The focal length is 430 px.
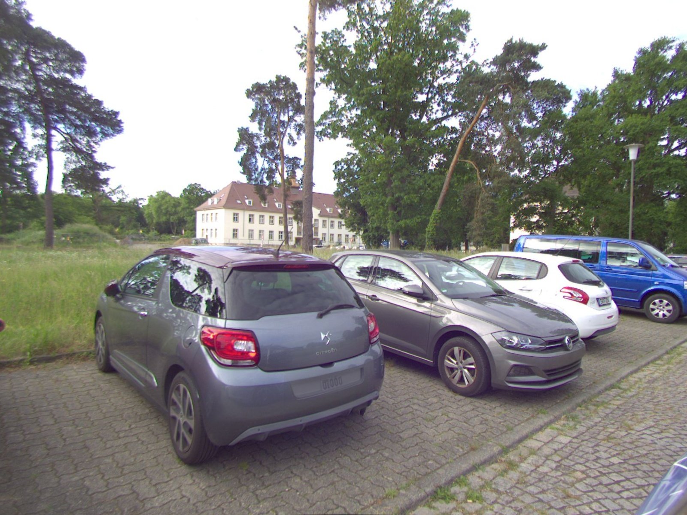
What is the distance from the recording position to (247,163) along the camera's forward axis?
5283 cm

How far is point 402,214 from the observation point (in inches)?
1716

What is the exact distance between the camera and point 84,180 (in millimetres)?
39458

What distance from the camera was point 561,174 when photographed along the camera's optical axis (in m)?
48.1

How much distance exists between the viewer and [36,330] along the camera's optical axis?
5.43 m

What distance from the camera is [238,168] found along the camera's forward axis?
5187 cm

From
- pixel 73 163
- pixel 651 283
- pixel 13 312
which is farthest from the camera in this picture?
pixel 73 163

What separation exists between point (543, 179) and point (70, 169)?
1846 inches

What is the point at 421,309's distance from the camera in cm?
499

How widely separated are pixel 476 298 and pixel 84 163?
4559cm

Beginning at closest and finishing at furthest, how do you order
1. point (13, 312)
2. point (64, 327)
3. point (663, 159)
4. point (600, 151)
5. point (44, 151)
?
1. point (64, 327)
2. point (13, 312)
3. point (44, 151)
4. point (600, 151)
5. point (663, 159)

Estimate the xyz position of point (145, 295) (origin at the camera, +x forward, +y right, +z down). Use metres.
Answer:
(3.80, -1.76, 0.32)

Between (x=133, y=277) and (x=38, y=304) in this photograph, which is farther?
(x=38, y=304)

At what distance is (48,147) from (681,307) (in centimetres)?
4267

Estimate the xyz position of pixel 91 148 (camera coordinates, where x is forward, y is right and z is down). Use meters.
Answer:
(41.35, -24.43, -10.22)

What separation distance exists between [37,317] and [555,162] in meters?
51.2

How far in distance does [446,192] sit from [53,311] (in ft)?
122

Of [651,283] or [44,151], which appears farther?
[44,151]

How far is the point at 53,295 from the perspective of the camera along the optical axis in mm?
7964

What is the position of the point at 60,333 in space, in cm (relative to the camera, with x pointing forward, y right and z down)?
(532, -351, 91)

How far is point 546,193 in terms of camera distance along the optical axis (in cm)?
4719

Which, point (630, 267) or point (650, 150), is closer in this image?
point (630, 267)

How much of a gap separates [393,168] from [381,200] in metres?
5.36
